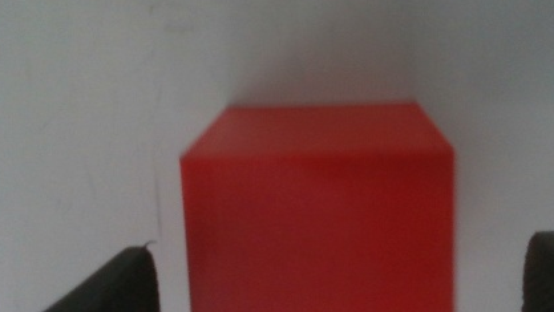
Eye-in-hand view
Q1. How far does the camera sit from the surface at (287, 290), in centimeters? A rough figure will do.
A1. Around 12 cm.

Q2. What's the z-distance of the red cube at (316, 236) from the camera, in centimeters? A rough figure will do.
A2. Around 12 cm.

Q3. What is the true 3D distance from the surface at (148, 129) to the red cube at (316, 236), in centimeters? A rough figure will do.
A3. Around 6 cm.

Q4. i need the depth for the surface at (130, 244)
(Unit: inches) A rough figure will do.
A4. Around 7 in.

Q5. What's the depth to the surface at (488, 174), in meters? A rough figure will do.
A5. Around 0.15 m.

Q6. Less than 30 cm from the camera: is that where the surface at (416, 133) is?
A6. Yes.

